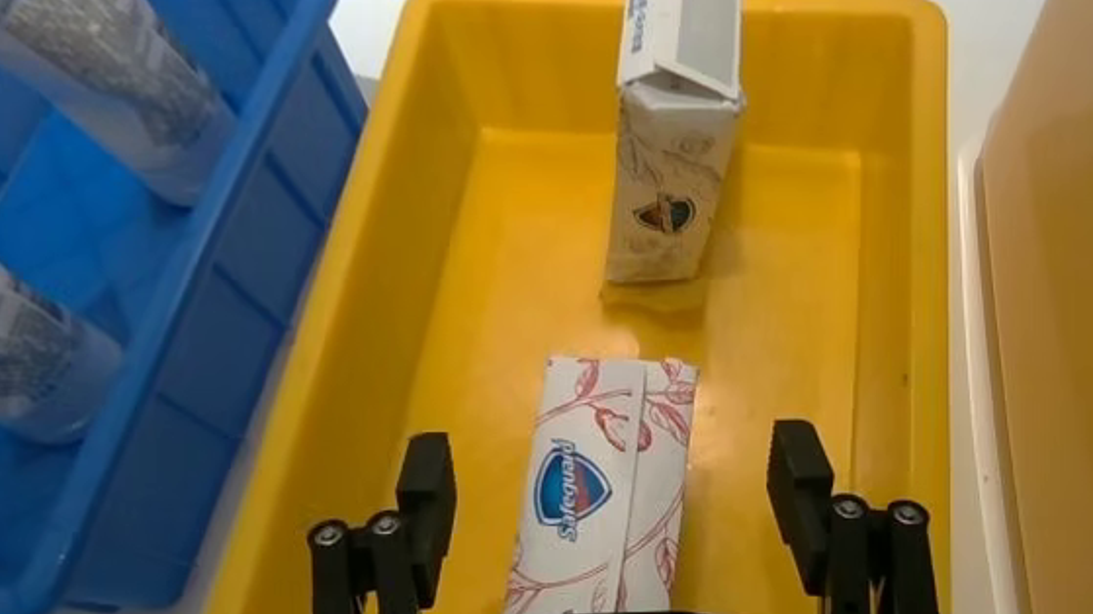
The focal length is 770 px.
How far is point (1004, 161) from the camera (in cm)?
26.2
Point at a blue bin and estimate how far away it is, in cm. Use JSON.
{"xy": [94, 523], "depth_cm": 21.3}
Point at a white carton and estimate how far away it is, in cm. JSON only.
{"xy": [681, 94], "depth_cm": 19.9}
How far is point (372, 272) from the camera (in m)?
0.25
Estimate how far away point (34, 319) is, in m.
0.25
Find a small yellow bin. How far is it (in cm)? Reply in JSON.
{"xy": [458, 274], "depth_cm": 30.4}
